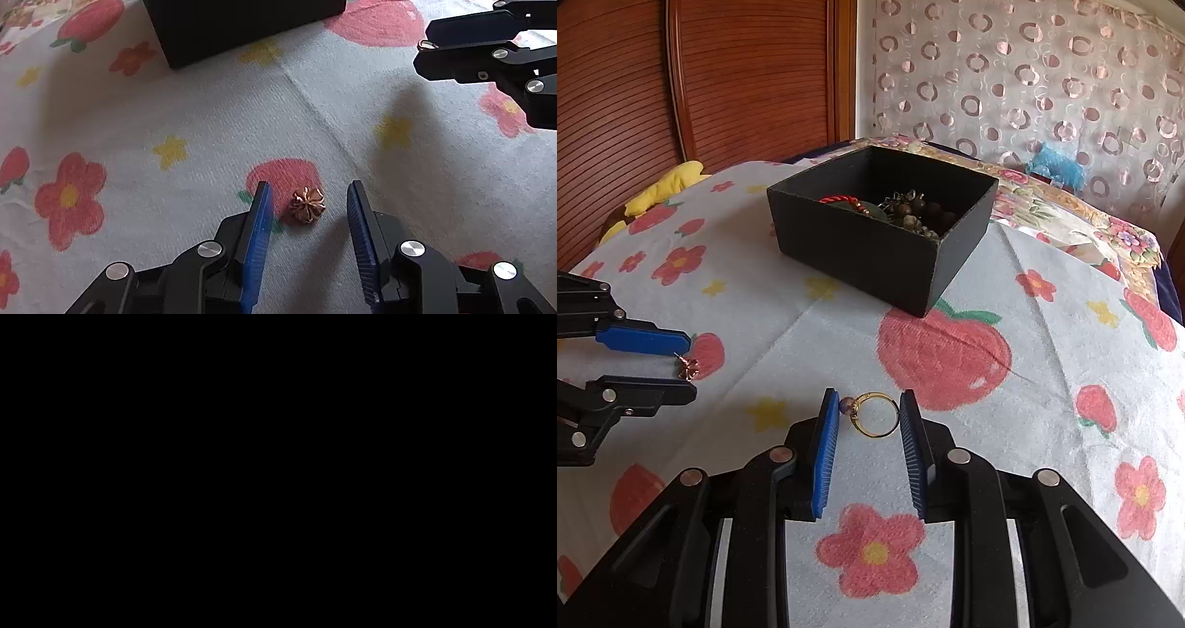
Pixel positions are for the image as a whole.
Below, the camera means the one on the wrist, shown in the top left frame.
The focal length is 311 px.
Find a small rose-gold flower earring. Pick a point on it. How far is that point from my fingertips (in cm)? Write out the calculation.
Where the fingertips would meet: at (310, 194), depth ≈ 13.1 cm
Small rose-gold flower earring: at (307, 205), depth ≈ 12.4 cm
Ahead = object depth - fingertip depth = 12.4 - 13.1 = -0.7 cm
Right of the fingertips ≈ -0.1 cm
Down from the fingertips ≈ 0.3 cm
Distance = sqrt(ahead^2 + right^2 + down^2) = sqrt((-0.7)^2 + (-0.1)^2 + 0.3^2) = 0.8 cm
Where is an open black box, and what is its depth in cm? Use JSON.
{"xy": [251, 11], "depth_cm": 17.4}
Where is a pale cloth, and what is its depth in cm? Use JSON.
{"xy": [210, 122], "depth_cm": 15.4}
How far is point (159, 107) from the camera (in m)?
0.16
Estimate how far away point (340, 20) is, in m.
0.21
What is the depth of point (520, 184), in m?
0.13
